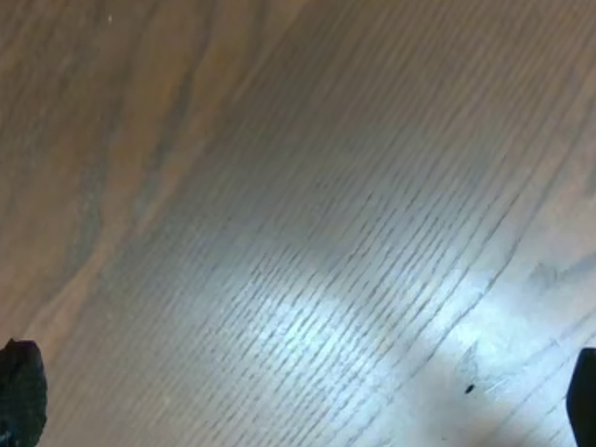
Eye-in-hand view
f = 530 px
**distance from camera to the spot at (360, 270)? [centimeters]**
26.8

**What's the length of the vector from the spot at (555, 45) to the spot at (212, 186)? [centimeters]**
17.6

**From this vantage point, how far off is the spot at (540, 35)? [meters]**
0.246

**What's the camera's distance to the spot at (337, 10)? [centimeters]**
22.7

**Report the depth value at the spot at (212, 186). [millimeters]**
242

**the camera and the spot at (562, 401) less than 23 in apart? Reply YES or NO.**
YES

